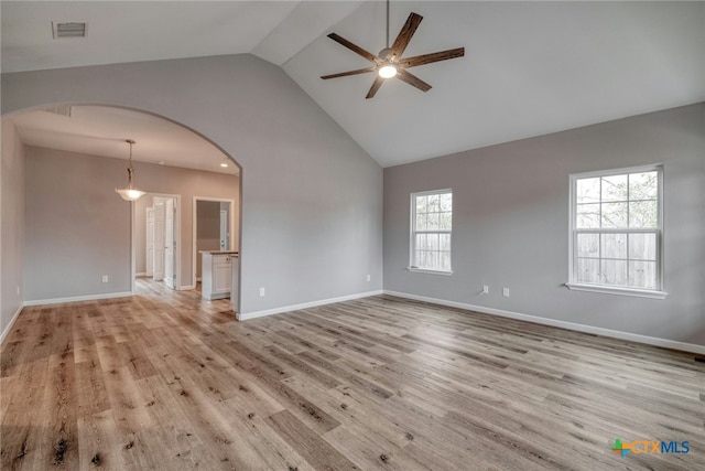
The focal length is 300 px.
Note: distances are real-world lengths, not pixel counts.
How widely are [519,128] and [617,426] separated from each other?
12.3ft

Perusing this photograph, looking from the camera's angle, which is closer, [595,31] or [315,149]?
[595,31]

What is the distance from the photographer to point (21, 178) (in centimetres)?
501

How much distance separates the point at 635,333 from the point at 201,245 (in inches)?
369

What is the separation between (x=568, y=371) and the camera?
9.34 ft

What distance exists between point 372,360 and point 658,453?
6.73 feet

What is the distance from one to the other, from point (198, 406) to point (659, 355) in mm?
4486

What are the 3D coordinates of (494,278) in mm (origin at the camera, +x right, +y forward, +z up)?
(2257, 4852, -685)

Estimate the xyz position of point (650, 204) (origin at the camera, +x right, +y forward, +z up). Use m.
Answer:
(3.57, 3.64, 0.37)

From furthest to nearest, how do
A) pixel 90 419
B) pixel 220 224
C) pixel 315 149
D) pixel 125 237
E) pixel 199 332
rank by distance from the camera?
1. pixel 220 224
2. pixel 125 237
3. pixel 315 149
4. pixel 199 332
5. pixel 90 419

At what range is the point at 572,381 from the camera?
266 cm

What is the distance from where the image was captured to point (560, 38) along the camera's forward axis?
10.3ft

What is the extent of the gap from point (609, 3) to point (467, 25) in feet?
4.10

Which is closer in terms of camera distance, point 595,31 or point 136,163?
point 595,31

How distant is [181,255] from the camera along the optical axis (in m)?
7.19

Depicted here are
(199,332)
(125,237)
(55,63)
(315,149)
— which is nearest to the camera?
(55,63)

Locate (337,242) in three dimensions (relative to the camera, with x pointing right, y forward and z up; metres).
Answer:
(-0.28, 5.73, -0.12)

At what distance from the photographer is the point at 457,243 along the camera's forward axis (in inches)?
209

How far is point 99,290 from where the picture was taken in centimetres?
612

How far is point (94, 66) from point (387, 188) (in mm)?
4869

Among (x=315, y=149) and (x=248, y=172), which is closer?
(x=248, y=172)

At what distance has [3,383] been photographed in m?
2.55

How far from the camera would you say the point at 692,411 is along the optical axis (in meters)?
2.20
